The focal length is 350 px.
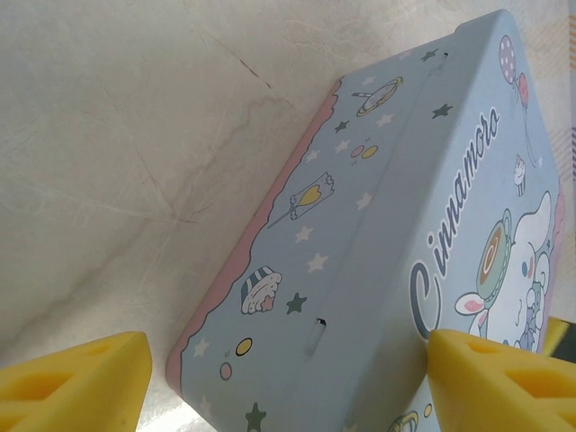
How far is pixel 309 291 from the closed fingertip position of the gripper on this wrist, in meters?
0.017

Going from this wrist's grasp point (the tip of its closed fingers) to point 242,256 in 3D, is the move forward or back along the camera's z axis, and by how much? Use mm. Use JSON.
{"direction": "forward", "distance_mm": 39}

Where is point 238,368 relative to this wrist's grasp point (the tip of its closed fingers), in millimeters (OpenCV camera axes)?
(-13, 6, 3)

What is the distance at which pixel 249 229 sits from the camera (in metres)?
0.142

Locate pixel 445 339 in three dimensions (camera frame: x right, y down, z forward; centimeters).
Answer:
(3.8, 2.9, 8.3)

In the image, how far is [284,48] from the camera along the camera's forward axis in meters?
0.158

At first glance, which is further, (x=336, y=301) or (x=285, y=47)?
(x=285, y=47)

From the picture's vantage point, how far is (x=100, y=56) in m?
0.109

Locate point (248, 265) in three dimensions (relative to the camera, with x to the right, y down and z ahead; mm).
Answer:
(-12, 17, 125)

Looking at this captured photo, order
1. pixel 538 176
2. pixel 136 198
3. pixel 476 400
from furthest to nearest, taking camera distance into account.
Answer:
pixel 538 176 > pixel 136 198 > pixel 476 400

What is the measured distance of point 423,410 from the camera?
3.54 inches

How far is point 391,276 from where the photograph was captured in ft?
0.273

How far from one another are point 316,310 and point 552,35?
55.8 centimetres

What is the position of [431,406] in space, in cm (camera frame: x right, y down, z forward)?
(3.9, 5.0, 9.3)

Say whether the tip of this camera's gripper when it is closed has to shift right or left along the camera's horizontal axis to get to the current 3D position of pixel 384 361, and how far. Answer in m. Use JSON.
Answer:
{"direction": "right", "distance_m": 0.022}

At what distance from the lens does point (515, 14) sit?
36.2cm

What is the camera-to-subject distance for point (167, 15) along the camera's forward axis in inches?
4.85

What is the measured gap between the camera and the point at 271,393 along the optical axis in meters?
0.083

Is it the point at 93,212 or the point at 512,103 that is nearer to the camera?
the point at 93,212

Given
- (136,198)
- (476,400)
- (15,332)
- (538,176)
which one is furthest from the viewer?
(538,176)

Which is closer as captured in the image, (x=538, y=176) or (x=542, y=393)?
(x=542, y=393)

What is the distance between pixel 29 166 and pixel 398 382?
0.368ft

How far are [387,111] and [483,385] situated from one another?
9.5 centimetres

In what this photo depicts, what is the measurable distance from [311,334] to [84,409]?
50 millimetres

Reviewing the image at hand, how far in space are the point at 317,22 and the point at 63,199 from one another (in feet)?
0.457

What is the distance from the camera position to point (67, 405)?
0.059 metres

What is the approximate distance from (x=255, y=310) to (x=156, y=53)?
0.092 meters
